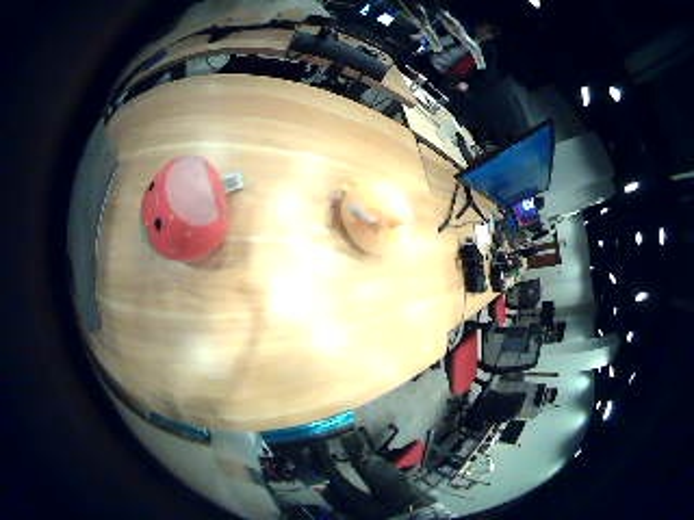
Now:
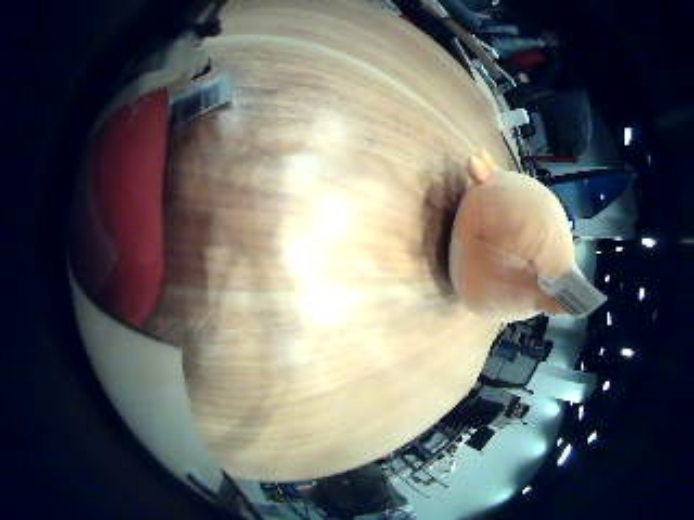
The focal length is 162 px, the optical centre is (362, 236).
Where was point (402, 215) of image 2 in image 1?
[319, 212]
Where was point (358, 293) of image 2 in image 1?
[303, 239]
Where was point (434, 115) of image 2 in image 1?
[338, 166]
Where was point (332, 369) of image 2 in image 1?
[295, 272]
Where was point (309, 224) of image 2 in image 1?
[284, 216]
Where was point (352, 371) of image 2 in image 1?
[304, 276]
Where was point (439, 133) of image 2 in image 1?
[340, 175]
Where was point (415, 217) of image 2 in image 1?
[325, 213]
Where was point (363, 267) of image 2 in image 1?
[304, 230]
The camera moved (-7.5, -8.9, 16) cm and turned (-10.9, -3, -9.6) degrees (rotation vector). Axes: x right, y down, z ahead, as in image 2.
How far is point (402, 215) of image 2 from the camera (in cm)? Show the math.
Same point in image 1: (319, 212)
Lens distortion: small
With the camera's turn undone = (319, 212) rotated by (10.9, 3, 9.6) degrees = (333, 173)
Disparity in x = 333 - 402 = -69 px
Pixels from centre = 333 - 362 = -29 px
Depth = (focal length * move right - pixels from centre * move ahead) / disparity = (162 * (-7.5) - (-29) * 16) / (-69) = (-1215 - (-464)) / (-69) = -751 / (-69) = 10.9 cm
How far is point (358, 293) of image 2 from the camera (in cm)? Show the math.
Same point in image 1: (303, 239)
Lens distortion: small
With the camera's turn undone = (303, 239) rotated by (10.9, 3, 9.6) degrees = (314, 199)
Disparity in y = 199 - 293 = -94 px
Pixels from centre = 199 - 236 = -37 px
Depth = (focal length * move down - pixels from centre * move ahead) / disparity = (162 * (-8.9) - (-37) * 16) / (-94) = (-1441.8 - (-592)) / (-94) = -849.8 / (-94) = 9.0 cm
